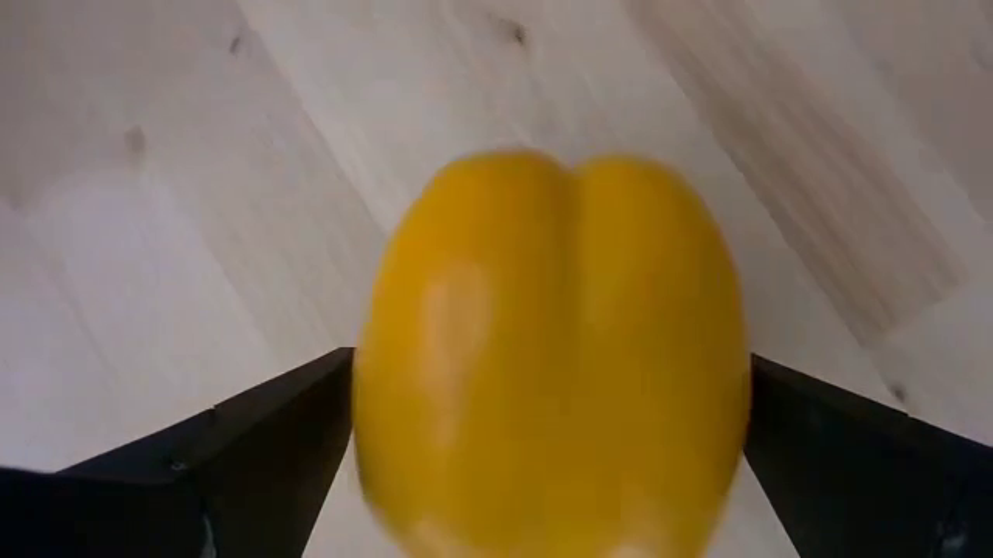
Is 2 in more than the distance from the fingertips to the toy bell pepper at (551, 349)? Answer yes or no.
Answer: yes
